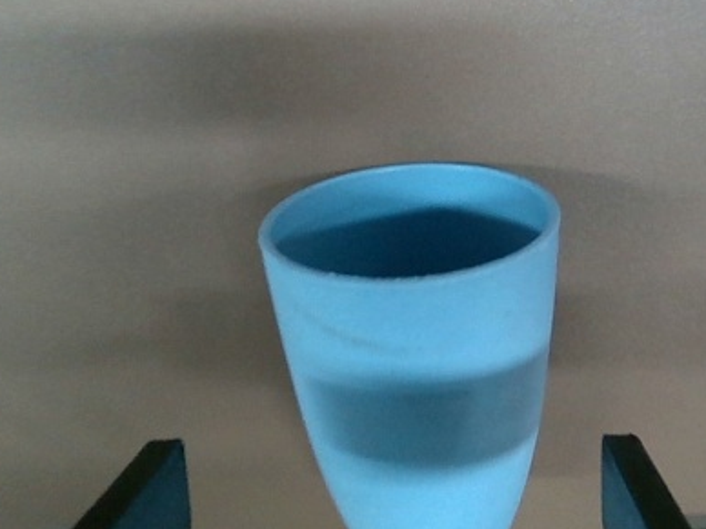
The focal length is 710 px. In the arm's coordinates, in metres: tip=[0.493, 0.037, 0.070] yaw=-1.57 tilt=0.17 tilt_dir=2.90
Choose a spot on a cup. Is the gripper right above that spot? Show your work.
Cup: at (424, 408)
Going straight down, the gripper lands at: (402, 414)
Error right in the image ≈ 0.006 m
Error up in the image ≈ 0.001 m
Image right, in the arm's axes = (cos(yaw), sin(yaw)) = (cos(-1.57), sin(-1.57)) = (0.001, -1.000)
Image up, in the arm's axes = (-sin(yaw), cos(yaw)) = (1.000, 0.001)
Move = error right × image right + error up × image up = 0.006 × (0.001, -1.000) + 0.001 × (1.000, 0.001) = (0.001, -0.006) m
New position = tip + move = (0.493, 0.037) + (0.001, -0.006) = (0.494, 0.031) m
Length of the move = √(0.001² + (-0.006)²) = 0.006 m
Lined up (within 0.02 m)? 0.006 < 0.02, so yes
